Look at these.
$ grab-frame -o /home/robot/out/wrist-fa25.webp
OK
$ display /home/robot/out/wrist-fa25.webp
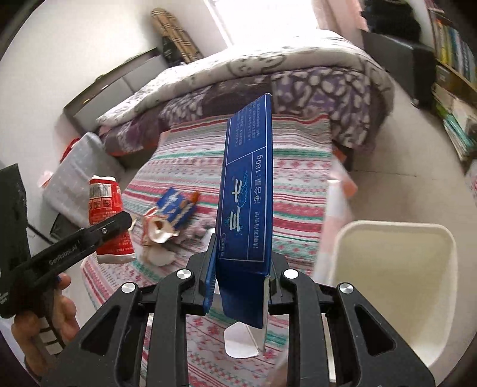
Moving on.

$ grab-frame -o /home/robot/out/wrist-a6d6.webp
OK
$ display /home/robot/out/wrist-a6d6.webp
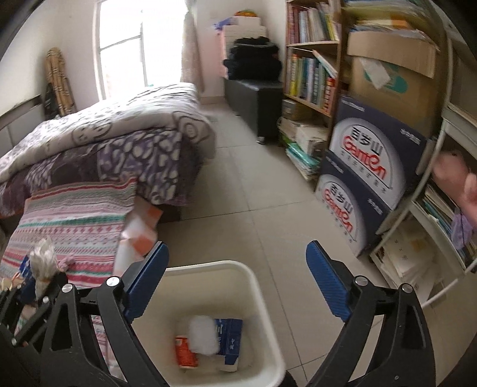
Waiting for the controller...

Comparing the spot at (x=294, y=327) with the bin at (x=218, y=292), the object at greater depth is the spot at (x=294, y=327).
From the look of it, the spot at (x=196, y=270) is 277 millimeters from the camera.
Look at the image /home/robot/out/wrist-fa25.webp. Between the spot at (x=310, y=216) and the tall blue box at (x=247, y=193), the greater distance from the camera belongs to the spot at (x=310, y=216).
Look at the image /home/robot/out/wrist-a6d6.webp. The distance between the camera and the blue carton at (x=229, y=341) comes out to 335 millimeters.
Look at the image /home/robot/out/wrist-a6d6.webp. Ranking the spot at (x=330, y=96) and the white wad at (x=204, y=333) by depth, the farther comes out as the spot at (x=330, y=96).
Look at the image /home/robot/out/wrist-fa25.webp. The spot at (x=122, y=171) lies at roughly 1367 millimeters from the camera.
